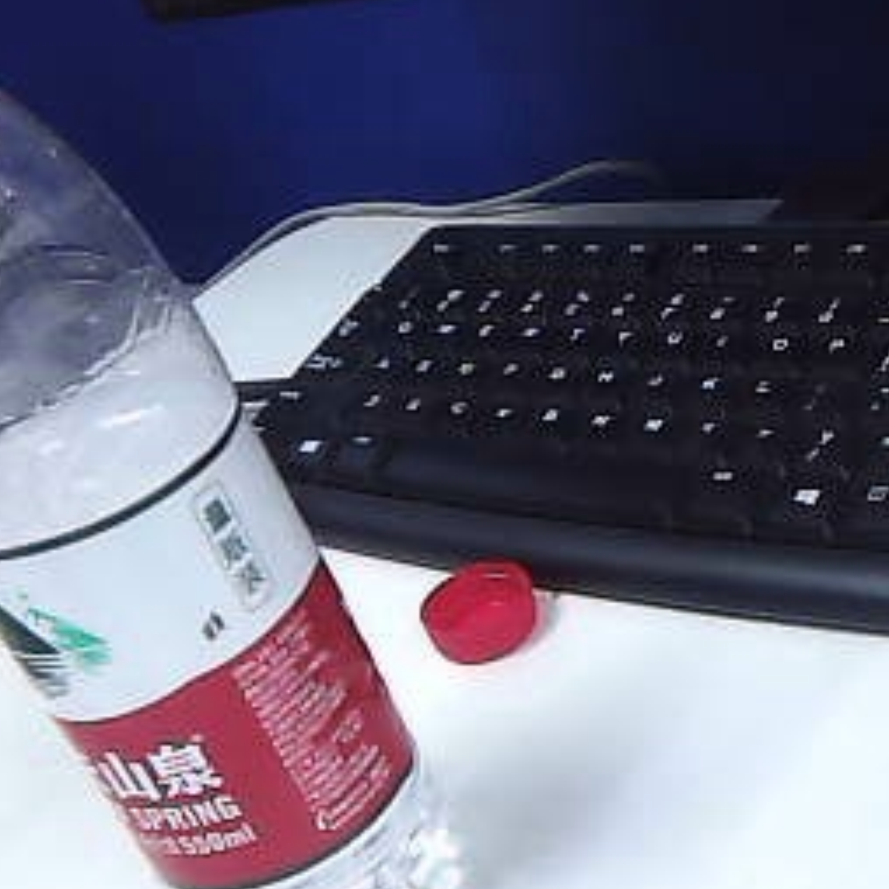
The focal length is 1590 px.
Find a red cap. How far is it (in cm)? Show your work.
Position in the image: (484, 614)
Endpoints: (430, 638), (530, 588)
Apparent size = √((530 − 430)² + (638 − 588)²) = 112 px
True size ≈ 3.1 cm
Distance = focal length × true size / apparent size = 1590 × 3.1 / 112 = 44.0 cm
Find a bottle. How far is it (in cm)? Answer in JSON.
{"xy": [22, 362], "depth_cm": 26.8}
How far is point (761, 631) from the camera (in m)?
0.418
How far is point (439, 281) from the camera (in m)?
0.578
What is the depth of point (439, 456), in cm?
49.3
